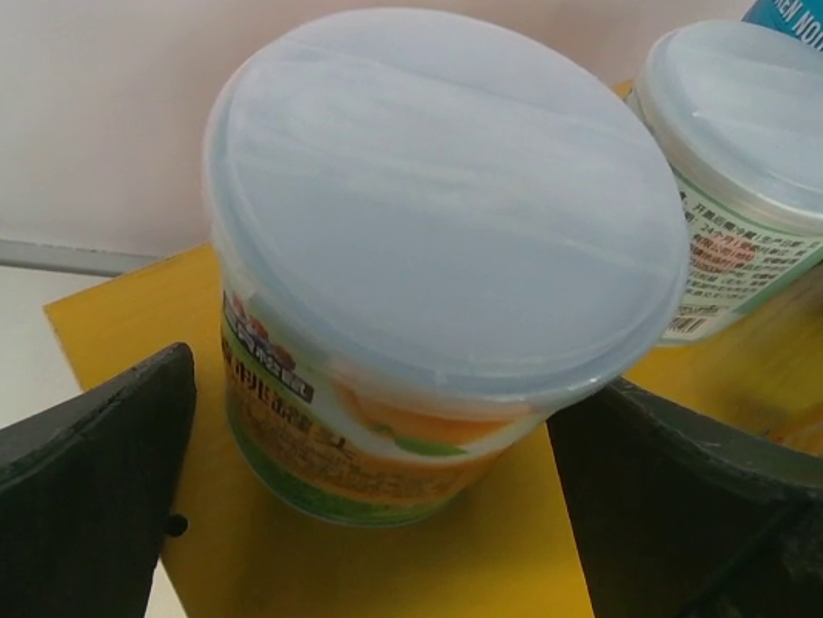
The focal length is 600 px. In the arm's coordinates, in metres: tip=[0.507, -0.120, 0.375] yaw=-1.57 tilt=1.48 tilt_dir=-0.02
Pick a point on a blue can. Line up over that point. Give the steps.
Blue can: at (812, 0)
Where the gripper would land: (365, 361)
Gap right in the image ≈ 0.122 m
Gap up in the image ≈ 0.098 m
Image right, in the arm's axes = (cos(yaw), sin(yaw)) = (cos(-1.57), sin(-1.57)) = (0.001, -1.000)
Image up, in the arm's axes = (-sin(yaw), cos(yaw)) = (1.000, 0.001)
Move = gap right × image right + gap up × image up = 0.122 × (0.001, -1.000) + 0.098 × (1.000, 0.001) = (0.098, -0.122) m
New position = tip + move = (0.507, -0.120) + (0.098, -0.122) = (0.605, -0.242) m
Distance to move = √(0.098² + (-0.122)²) = 0.156 m
Lined up to begin with (within 0.02 m)? 0.156 ≥ 0.02, so no
